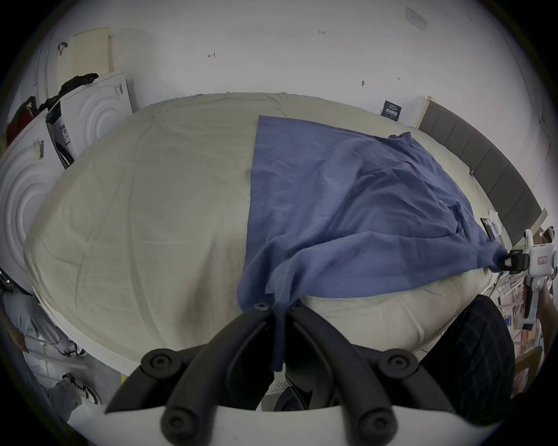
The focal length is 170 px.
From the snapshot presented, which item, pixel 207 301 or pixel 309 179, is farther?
pixel 309 179

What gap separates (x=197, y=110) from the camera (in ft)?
1.476

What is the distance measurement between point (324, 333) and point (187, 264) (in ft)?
0.474

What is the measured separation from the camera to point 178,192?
8.07 inches

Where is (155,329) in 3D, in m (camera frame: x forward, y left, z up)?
(0.105, 0.116, -0.100)

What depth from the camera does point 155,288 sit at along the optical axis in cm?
12.9

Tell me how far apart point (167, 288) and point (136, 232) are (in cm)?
9.4

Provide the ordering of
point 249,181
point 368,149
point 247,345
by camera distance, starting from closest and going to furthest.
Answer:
point 247,345 < point 249,181 < point 368,149

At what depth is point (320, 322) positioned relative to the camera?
71 mm

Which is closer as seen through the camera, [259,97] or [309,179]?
[309,179]

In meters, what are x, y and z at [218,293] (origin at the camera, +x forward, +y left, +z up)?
(0.139, 0.057, -0.066)

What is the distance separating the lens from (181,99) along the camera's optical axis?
0.658 m

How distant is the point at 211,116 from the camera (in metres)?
0.399

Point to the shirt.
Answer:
[346, 197]

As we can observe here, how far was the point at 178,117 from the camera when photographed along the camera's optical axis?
0.410 m

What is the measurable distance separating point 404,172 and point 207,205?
0.362 m

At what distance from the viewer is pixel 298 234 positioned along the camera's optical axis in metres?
0.166

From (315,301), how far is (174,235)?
171 millimetres
